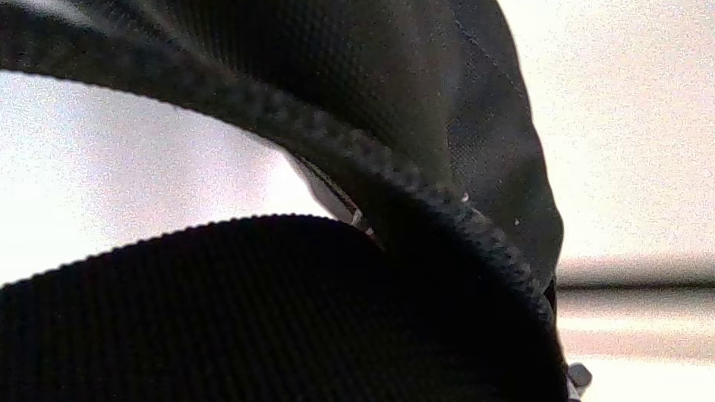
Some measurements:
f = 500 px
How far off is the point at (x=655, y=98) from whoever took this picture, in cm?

41.8

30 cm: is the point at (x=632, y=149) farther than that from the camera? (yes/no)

yes

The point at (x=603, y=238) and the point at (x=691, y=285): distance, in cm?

7.8

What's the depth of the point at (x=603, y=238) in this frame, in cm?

43.2

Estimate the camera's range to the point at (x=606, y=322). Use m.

0.437

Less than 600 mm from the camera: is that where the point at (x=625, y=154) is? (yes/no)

yes

